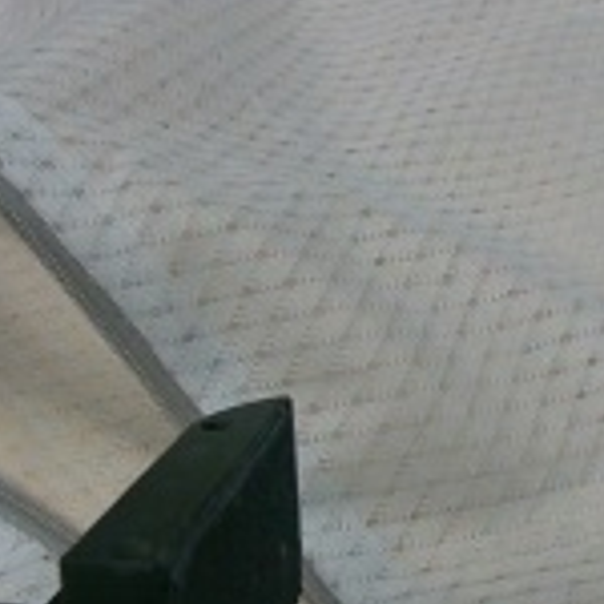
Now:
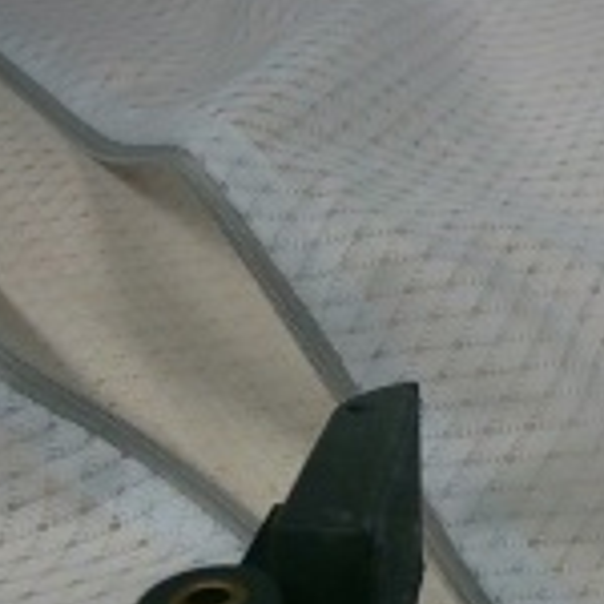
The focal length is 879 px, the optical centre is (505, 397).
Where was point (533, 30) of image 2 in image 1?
[358, 1]
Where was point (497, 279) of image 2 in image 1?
[314, 249]
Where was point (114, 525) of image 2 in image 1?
out of view
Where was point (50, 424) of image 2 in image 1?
out of view
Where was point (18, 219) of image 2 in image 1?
out of view
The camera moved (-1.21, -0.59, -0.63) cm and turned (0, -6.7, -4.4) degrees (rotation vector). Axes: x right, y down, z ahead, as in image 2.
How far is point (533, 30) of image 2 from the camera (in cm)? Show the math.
Same point in image 1: (358, 1)
Lens distortion: small
With the camera's turn undone = (358, 1) rotated by (0, 6.7, 4.4) degrees = (492, -1)
Parallax in x = 492 - 533 = -41 px
Pixels from centre = 492 - 505 = -13 px
Depth = (focal length × move right - pixels from centre × move ahead) / parallax = (879 × (-1.21) - (-13) × (-0.63)) / (-41) = (-1063.59 - 8.19) / (-41) = -1071.78 / (-41) = 26.1 cm
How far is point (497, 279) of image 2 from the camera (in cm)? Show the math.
Same point in image 1: (314, 249)
Lens distortion: small
With the camera's turn undone = (314, 249) rotated by (0, 6.7, 4.4) degrees = (431, 242)
Parallax in x = 431 - 497 = -66 px
Pixels from centre = 431 - 505 = -74 px
Depth = (focal length × move right - pixels from centre × move ahead) / parallax = (879 × (-1.21) - (-74) × (-0.63)) / (-66) = (-1063.59 - 46.62) / (-66) = -1110.21 / (-66) = 16.8 cm
